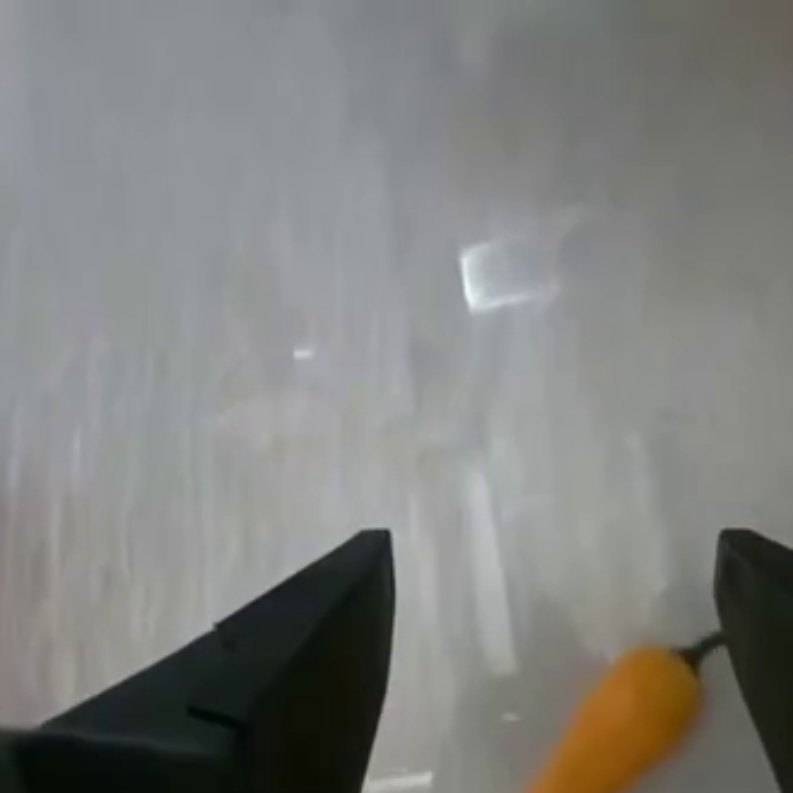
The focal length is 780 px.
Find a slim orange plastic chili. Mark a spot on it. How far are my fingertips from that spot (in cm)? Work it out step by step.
Where the fingertips would meet: at (563, 580), depth ≈ 11.0 cm
Slim orange plastic chili: at (601, 753), depth ≈ 13.9 cm
Ahead = object depth - fingertip depth = 13.9 - 11.0 = 2.9 cm
Right of the fingertips ≈ 1.0 cm
Down from the fingertips ≈ 3.6 cm
Total distance = √(ahead² + right² + down²) = √(2.9² + 1.0² + 3.6²) = 4.7 cm
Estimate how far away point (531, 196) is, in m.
0.18
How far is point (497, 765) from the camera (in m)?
0.15
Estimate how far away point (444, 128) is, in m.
0.19
